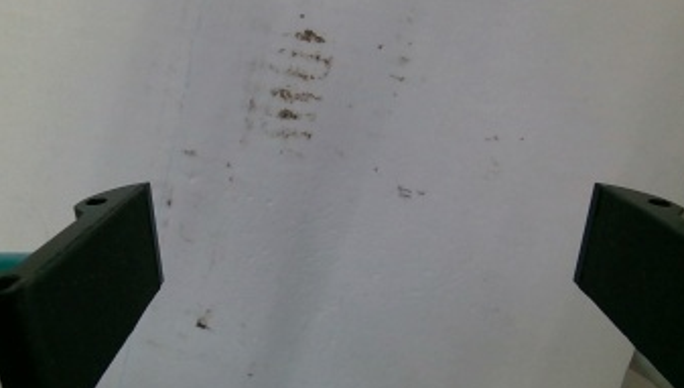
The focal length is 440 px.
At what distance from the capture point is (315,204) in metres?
0.26

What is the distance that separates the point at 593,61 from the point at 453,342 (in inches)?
7.13

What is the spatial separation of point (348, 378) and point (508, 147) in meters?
0.17

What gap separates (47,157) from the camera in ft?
0.81

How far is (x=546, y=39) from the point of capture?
249 mm

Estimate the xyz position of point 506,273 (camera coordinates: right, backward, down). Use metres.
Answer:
(0.097, -0.264, 0.047)

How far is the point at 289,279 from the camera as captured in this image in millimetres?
260

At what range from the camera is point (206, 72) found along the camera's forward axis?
0.24 m

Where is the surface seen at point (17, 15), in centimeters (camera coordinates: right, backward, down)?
(-18.4, -23.8, -10.1)

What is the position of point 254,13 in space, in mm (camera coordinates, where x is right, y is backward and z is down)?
(-49, -242, -101)

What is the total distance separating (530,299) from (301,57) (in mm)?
196

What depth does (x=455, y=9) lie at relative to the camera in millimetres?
245

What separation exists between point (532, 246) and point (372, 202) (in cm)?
9.8

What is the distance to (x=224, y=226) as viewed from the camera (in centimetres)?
25.5

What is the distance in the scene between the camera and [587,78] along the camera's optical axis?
0.25m

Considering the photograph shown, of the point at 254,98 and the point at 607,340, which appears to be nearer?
the point at 254,98

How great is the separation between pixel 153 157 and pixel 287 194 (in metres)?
0.08

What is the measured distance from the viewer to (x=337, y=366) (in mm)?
267

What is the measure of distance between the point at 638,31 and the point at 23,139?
356 mm

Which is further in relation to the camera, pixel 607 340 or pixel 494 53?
pixel 607 340
